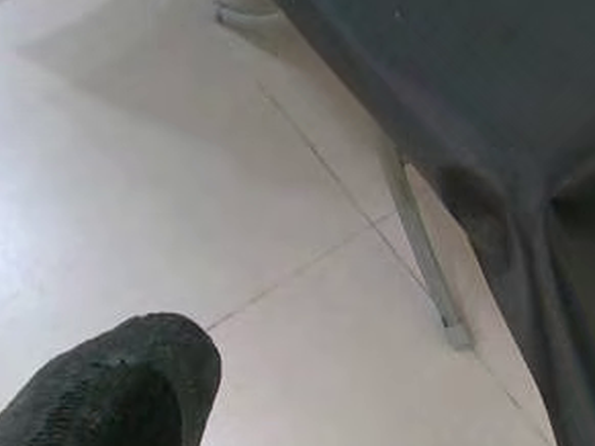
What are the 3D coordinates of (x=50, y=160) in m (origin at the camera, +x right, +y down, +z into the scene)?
(-0.292, -0.074, 1.059)

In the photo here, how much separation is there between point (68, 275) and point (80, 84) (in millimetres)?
261

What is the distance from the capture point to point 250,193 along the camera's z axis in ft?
3.33

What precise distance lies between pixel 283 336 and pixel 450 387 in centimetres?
19.3

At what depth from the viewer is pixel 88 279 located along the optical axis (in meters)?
0.98

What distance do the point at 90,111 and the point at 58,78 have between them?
0.07m

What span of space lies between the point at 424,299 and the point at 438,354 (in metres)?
0.07

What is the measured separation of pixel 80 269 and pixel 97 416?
3.091 feet

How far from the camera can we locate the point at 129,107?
1086mm

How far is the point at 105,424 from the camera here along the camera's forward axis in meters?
0.08

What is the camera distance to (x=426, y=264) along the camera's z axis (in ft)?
3.04

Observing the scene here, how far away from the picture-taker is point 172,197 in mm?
1022

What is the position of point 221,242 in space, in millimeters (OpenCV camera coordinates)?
(-84, 24, 990)

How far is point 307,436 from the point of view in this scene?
2.877 feet

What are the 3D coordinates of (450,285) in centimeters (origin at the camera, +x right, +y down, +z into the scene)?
(17.3, 7.1, 91.7)

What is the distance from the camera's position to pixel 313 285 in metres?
0.95

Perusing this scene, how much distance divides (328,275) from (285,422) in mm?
174

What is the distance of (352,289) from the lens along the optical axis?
0.95 meters
